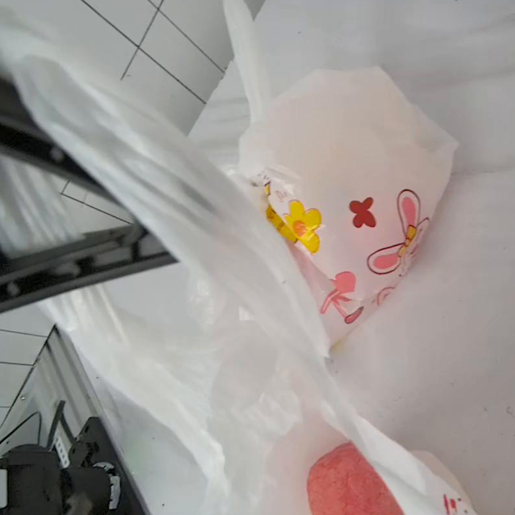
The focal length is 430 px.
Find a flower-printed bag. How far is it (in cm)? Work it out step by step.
Pixel: (345, 157)
Endpoints: (251, 181), (405, 99)
Apparent size = √((405 − 251)² + (181 − 99)²) = 174 px
True size ≈ 13.9 cm
Depth = focal length × true size ÷ apparent size = 430 × 13.9 ÷ 174 = 34.4 cm
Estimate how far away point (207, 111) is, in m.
0.66
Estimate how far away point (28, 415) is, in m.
0.70
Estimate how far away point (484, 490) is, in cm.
32.1
